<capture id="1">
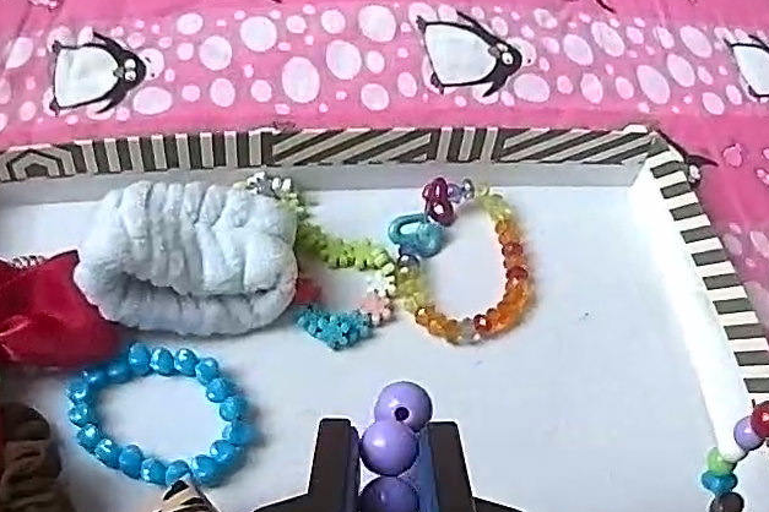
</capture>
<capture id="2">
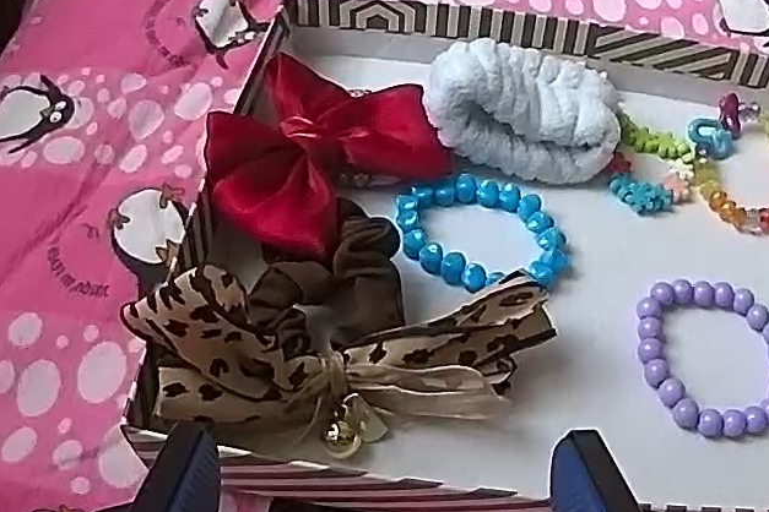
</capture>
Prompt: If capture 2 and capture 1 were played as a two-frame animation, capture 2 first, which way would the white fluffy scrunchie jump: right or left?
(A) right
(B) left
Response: (B)

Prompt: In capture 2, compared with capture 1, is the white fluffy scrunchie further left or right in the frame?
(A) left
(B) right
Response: (B)

